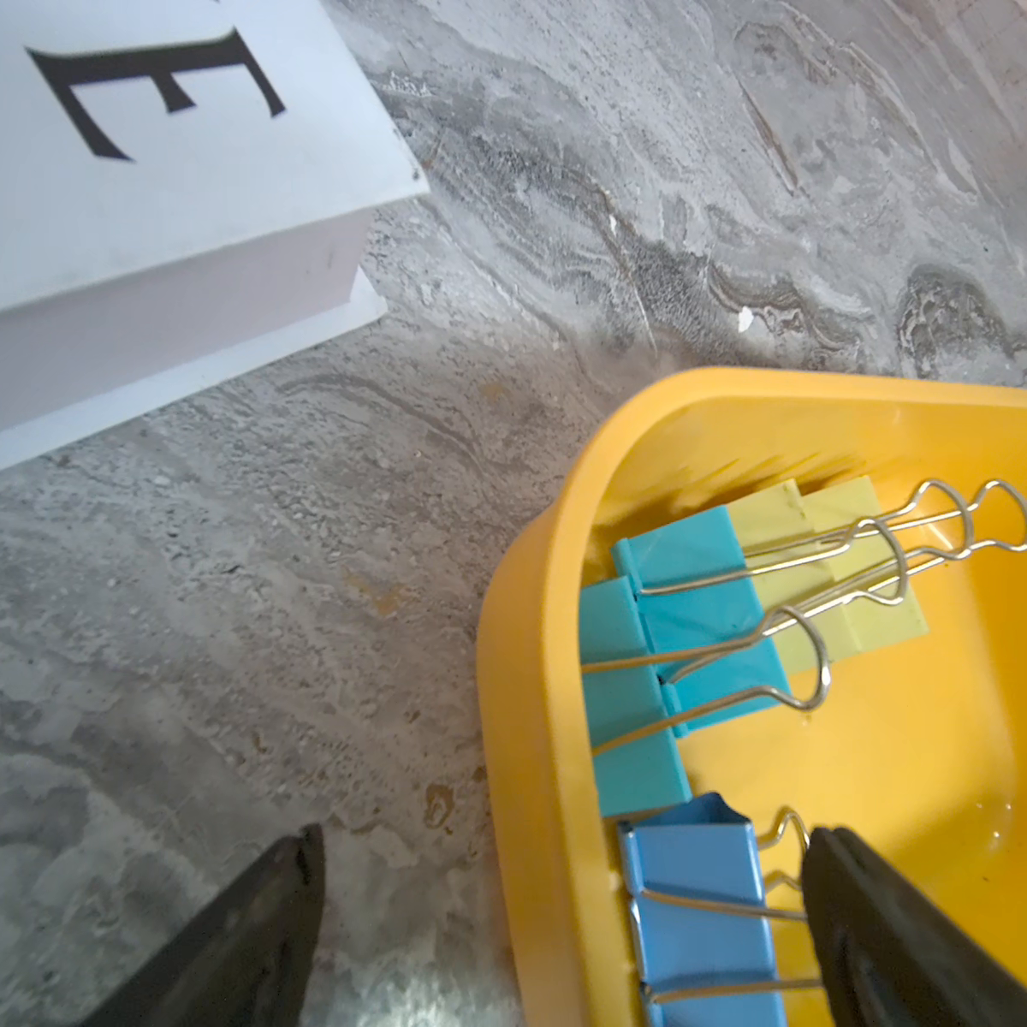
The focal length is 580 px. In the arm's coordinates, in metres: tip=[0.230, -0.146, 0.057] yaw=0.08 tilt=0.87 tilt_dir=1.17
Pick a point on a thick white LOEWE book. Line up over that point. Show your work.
Thick white LOEWE book: at (68, 194)
Spot straight below the gripper: (478, 801)
Offset right in the picture ≈ -0.081 m
Offset up in the picture ≈ 0.087 m
Picture right, in the arm's axes = (cos(yaw), sin(yaw)) = (cos(0.08), sin(0.08)) = (0.997, 0.080)
Picture up, in the arm's axes = (-sin(yaw), cos(yaw)) = (-0.080, 0.997)
Move = offset right × picture right + offset up × picture up = -0.081 × (0.997, 0.080) + 0.087 × (-0.080, 0.997) = (-0.088, 0.080) m
New position = tip + move = (0.230, -0.146) + (-0.088, 0.080) = (0.142, -0.066) m
Distance to move = √((-0.088)² + 0.080²) = 0.119 m
Lined up before the move (within 0.02 m)? 0.119 ≥ 0.02, so no
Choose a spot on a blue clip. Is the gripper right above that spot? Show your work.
Blue clip: at (638, 772)
Spot straight below the gripper: (478, 801)
Offset right in the picture ≈ 0.031 m
Offset up in the picture ≈ 0.006 m
Picture right, in the arm's axes = (cos(yaw), sin(yaw)) = (cos(0.08), sin(0.08)) = (0.997, 0.080)
Picture up, in the arm's axes = (-sin(yaw), cos(yaw)) = (-0.080, 0.997)
Move = offset right × picture right + offset up × picture up = 0.031 × (0.997, 0.080) + 0.006 × (-0.080, 0.997) = (0.030, 0.008) m
New position = tip + move = (0.230, -0.146) + (0.030, 0.008) = (0.260, -0.138) m
Distance to move = √(0.030² + 0.008²) = 0.031 m
Lined up (within 0.02 m)? 0.031 ≥ 0.02, so no
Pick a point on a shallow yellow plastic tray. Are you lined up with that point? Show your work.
Shallow yellow plastic tray: at (1015, 746)
Spot straight below the gripper: (478, 801)
Offset right in the picture ≈ 0.217 m
Offset up in the picture ≈ 0.002 m
Picture right, in the arm's axes = (cos(yaw), sin(yaw)) = (cos(0.08), sin(0.08)) = (0.997, 0.080)
Picture up, in the arm's axes = (-sin(yaw), cos(yaw)) = (-0.080, 0.997)
Move = offset right × picture right + offset up × picture up = 0.217 × (0.997, 0.080) + 0.002 × (-0.080, 0.997) = (0.216, 0.019) m
New position = tip + move = (0.230, -0.146) + (0.216, 0.019) = (0.446, -0.127) m
Distance to move = √(0.216² + 0.019²) = 0.217 m
Lined up (within 0.02 m)? 0.217 ≥ 0.02, so no
